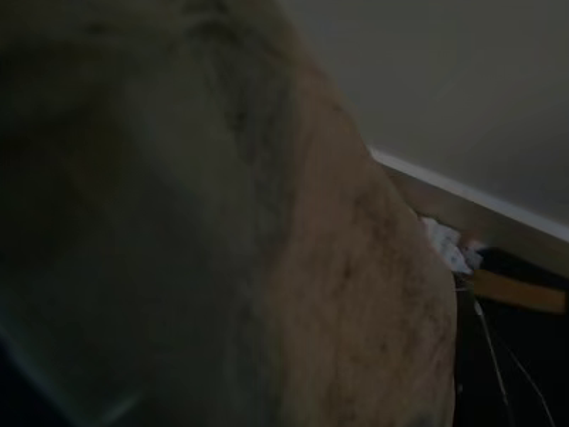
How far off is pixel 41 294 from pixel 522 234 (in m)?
0.738

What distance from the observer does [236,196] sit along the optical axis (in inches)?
2.42

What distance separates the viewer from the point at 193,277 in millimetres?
57

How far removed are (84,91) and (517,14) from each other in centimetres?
50.9

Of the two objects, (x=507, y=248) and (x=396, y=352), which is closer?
(x=396, y=352)

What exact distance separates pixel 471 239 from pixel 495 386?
2.400ft

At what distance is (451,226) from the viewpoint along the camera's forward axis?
2.503ft

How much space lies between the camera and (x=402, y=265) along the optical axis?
0.064 m

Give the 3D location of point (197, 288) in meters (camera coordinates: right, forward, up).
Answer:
(-0.008, 0.057, -0.007)

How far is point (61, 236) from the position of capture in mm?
53

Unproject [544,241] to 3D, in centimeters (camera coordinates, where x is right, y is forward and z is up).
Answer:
(33.2, 70.6, -3.6)

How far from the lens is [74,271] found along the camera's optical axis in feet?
0.174

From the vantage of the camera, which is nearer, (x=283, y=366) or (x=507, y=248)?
(x=283, y=366)

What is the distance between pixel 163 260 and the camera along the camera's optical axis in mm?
56

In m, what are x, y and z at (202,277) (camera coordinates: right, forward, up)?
(-0.008, 0.058, -0.006)

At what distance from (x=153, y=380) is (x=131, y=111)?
2.6 cm

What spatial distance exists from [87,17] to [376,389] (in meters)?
0.047

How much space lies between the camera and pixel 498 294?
28.69 inches

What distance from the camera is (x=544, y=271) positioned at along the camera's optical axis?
74.4cm
